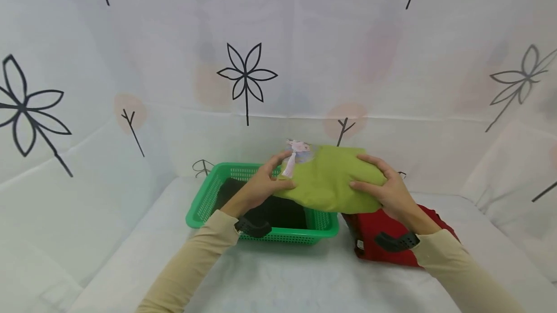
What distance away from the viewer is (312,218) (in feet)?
1.969

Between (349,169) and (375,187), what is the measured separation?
0.064m

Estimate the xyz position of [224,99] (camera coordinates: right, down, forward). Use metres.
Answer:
(-0.139, -0.162, 0.543)

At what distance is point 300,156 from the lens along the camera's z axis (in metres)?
0.476

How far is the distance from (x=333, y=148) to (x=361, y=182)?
0.119 meters

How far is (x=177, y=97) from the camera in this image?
0.556 meters

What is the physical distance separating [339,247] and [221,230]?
1.083 feet

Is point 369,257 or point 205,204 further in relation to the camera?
point 205,204

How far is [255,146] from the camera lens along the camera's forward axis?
0.631 metres

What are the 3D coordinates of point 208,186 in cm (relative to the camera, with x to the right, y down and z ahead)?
(-19.3, 9.2, 57.4)

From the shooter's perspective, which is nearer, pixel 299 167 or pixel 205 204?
pixel 299 167

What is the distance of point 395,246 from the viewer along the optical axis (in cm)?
35.8

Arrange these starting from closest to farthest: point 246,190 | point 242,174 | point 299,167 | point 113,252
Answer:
point 246,190, point 299,167, point 113,252, point 242,174

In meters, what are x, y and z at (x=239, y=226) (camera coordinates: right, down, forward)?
(-0.070, 0.140, 0.375)

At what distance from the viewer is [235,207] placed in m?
0.378

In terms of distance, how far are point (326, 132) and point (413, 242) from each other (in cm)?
33.6

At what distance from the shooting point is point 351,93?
506 mm

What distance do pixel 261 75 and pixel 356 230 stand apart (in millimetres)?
481

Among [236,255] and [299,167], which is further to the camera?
[236,255]

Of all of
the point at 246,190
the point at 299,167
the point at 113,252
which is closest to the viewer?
the point at 246,190

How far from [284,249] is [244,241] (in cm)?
10.5

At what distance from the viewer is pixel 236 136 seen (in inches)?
24.16

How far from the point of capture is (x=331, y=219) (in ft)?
1.585
